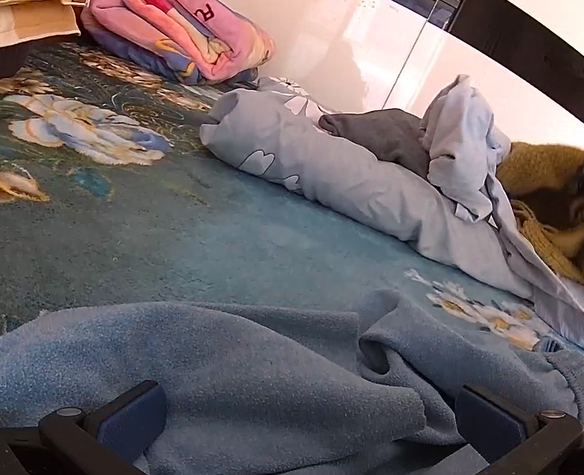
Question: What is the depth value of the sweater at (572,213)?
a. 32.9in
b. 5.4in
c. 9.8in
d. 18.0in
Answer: d

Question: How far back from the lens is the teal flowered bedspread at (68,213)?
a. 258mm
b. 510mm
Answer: a

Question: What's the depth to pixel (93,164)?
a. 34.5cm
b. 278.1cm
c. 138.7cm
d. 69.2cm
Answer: a

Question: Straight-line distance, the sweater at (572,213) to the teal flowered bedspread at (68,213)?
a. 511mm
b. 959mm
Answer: a

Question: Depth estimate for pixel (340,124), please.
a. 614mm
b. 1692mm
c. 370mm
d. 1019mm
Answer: a

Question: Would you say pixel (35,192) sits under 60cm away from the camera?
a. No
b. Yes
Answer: b

